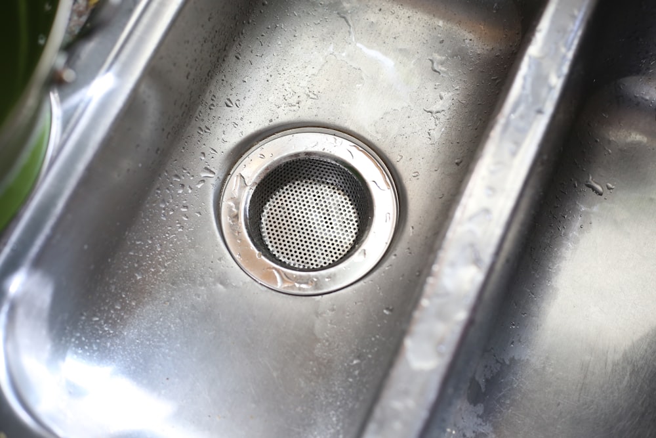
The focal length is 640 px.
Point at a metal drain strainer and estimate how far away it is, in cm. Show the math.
Location: (307, 211)
Edge pixels: (221, 227), (395, 194)
Apparent size = √((395 - 221)² + (227 - 194)²) = 177 px
Real size ≈ 11.2 cm
Depth = focal length · real size / apparent size = 640 · 11.2 / 177 = 40.5 cm
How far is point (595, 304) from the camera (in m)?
0.380
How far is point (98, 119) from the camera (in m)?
0.325
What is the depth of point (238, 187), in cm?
39.7
